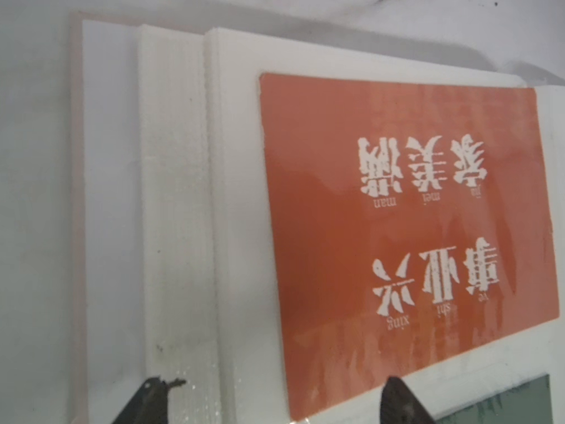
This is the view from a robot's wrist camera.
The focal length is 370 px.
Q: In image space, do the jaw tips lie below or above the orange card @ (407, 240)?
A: below
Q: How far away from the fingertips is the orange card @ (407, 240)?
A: 7.3 cm
